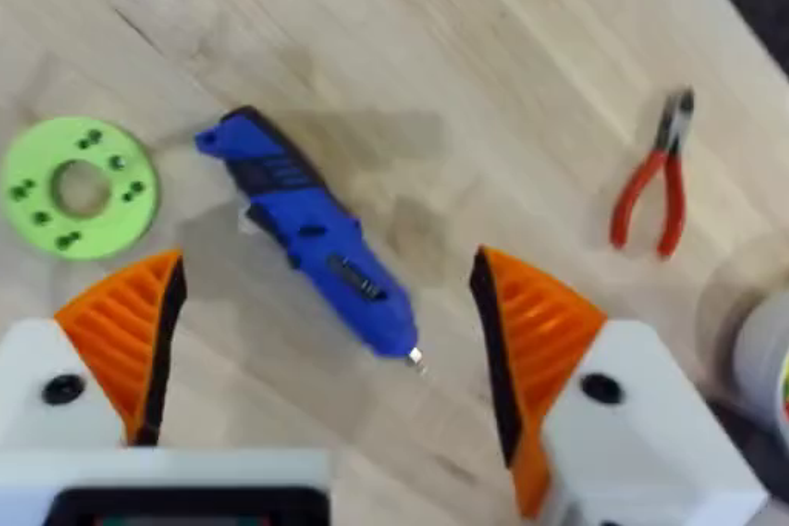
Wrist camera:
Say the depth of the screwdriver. About 36.1cm.
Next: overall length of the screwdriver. About 20.6cm.
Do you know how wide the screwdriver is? About 5.1cm.
